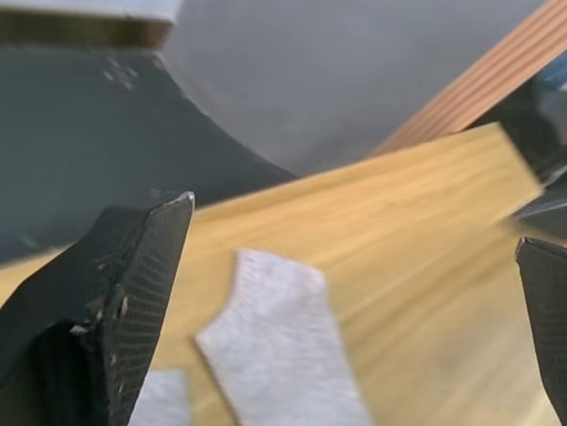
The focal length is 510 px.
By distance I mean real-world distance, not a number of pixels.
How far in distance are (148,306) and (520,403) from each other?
0.357 meters

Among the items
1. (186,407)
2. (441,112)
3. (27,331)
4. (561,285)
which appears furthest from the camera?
(441,112)

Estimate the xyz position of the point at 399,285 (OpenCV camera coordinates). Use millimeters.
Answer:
(88, 55, 375)

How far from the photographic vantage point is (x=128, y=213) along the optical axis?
3.22 inches

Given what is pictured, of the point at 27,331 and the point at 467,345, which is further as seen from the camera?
the point at 467,345

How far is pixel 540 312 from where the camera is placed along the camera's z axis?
94 mm

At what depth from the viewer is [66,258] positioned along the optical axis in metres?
0.072

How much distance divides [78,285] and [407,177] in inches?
15.99

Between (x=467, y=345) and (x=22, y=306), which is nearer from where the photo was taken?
(x=22, y=306)

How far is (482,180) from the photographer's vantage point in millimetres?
487

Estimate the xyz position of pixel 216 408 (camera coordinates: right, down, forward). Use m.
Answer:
(-0.037, 0.107, 0.280)

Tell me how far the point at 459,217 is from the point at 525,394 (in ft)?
0.514

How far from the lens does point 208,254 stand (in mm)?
333

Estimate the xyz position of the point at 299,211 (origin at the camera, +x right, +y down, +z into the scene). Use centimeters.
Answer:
(1.2, -0.1, 37.9)

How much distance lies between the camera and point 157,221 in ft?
0.275

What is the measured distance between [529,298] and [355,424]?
0.755 feet

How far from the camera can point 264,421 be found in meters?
0.283

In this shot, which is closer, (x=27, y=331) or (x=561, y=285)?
(x=27, y=331)

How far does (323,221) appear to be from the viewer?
1.252 feet

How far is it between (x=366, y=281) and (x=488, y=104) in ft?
1.133

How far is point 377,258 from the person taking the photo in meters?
0.381

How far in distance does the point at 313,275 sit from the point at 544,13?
0.583 meters

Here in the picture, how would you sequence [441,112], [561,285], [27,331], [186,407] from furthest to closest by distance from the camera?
[441,112] > [186,407] > [561,285] > [27,331]
